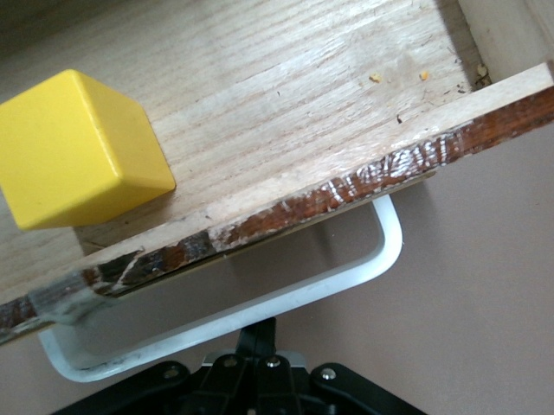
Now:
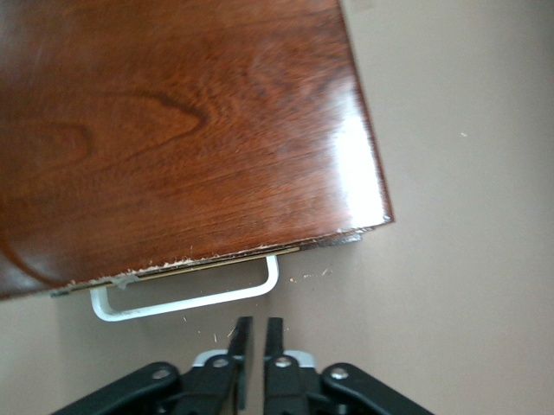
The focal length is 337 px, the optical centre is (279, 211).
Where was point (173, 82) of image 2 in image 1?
out of view
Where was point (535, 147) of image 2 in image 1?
out of view
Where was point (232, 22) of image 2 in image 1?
out of view
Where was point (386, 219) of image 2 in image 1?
out of view
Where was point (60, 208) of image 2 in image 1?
out of view
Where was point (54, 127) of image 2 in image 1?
out of view
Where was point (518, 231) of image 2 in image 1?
out of view
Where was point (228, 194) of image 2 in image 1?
out of view
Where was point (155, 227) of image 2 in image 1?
out of view
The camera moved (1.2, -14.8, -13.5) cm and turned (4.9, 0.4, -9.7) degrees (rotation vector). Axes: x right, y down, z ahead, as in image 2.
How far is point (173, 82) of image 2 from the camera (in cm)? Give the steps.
In image 1: out of view, so can't triangulate
Depth by eye: about 24.8 cm
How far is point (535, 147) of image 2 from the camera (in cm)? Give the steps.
In image 1: out of view, so can't triangulate
Depth by eye: about 41.2 cm
